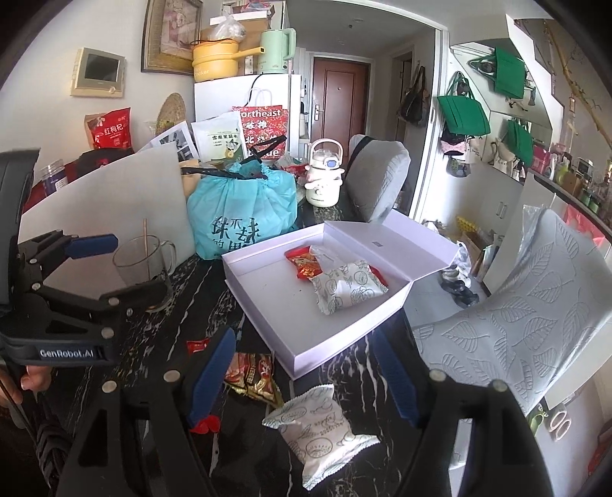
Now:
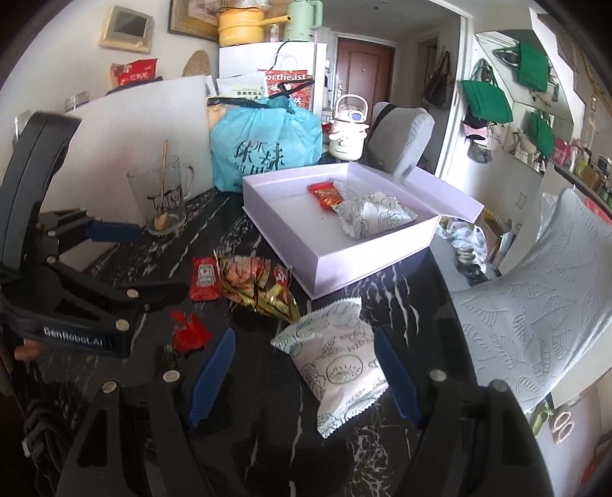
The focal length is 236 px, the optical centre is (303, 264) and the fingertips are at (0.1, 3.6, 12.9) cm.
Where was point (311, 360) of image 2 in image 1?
[294, 439]
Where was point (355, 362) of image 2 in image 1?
[326, 443]
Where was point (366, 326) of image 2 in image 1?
[337, 409]
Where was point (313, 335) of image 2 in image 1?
[294, 421]
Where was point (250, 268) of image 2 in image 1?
[238, 367]
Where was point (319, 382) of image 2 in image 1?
[301, 454]
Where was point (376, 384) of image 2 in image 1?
[345, 453]
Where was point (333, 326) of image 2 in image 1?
[310, 412]
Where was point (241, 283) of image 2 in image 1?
[232, 377]
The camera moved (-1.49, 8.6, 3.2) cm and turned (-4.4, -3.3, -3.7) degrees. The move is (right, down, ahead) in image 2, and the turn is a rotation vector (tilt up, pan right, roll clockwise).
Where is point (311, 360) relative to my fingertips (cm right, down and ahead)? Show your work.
Match in image 1: (294, 439)
Lens distortion: too large to triangulate
Estimated depth ≈ 17.3 cm
Right of the camera ≈ 0.6 cm
Down from the camera ≈ 7.5 cm
Offset = (right, down, depth) - fingertips = (0.6, 7.5, 17.3) - (0.1, 3.6, 12.9) = (0.5, 3.9, 4.4) cm
Between the fingers? no
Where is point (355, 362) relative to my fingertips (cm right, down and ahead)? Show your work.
Match in image 1: (326, 443)
Lens distortion: too large to triangulate
Estimated depth ≈ 15.3 cm
Right of the camera ≈ 3.7 cm
Down from the camera ≈ 6.9 cm
Offset = (right, down, depth) - fingertips = (3.7, 6.9, 15.3) - (0.1, 3.6, 12.9) = (3.6, 3.3, 2.4) cm
Between the fingers? no
